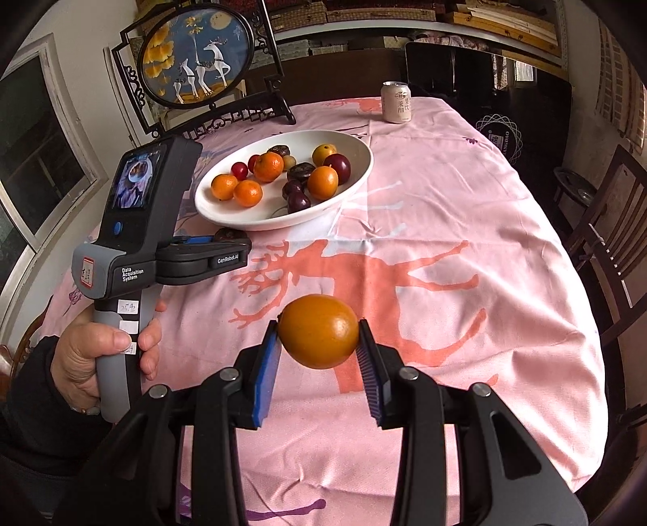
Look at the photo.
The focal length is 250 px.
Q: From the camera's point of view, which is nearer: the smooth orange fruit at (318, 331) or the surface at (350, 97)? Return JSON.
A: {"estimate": "smooth orange fruit at (318, 331)"}
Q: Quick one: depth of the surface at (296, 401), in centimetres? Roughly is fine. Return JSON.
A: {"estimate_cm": 15}
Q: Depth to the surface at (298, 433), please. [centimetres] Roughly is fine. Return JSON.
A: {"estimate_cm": 14}
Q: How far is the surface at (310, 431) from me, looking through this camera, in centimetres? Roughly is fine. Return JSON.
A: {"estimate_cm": 14}
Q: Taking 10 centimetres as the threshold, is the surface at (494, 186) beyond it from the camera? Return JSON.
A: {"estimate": true}
